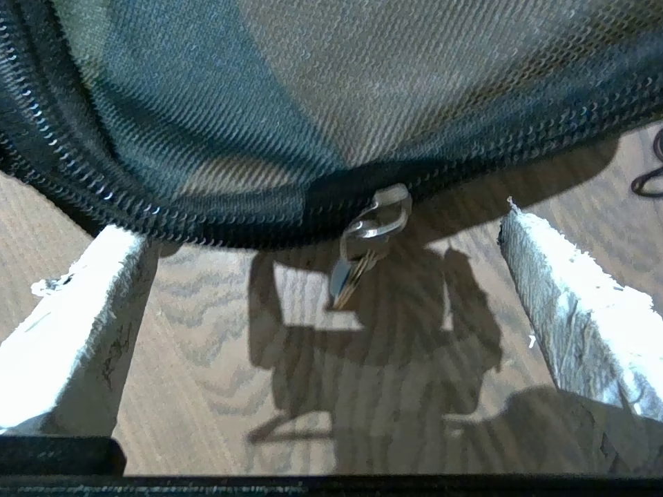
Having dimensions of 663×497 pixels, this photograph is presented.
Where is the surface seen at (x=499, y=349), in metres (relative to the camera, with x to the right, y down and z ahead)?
(0.091, 0.055, 0.248)

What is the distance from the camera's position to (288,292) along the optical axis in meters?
0.25

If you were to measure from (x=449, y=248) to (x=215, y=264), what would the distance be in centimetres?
13.0

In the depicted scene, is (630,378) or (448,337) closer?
(630,378)

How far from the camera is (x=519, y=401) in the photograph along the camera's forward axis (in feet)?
0.82

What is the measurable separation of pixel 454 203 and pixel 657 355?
17.3cm

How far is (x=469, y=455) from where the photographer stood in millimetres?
252

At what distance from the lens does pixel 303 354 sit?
252 mm

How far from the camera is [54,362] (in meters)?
0.07

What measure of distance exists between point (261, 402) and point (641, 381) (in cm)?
21.6

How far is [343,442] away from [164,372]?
0.11 m

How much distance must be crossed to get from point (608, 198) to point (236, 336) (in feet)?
0.70

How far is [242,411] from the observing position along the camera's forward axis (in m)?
0.26

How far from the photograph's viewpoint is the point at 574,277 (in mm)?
94

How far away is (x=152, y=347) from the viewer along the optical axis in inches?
10.16

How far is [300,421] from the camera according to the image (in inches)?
10.08

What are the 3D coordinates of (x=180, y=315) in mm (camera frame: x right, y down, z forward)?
(-90, 40, 255)

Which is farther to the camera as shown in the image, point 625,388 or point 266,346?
point 266,346

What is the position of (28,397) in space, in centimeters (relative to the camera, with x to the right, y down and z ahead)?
(-4.3, 2.1, 6.0)

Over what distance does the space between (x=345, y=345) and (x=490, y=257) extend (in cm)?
9.2

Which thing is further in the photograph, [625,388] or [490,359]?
[490,359]
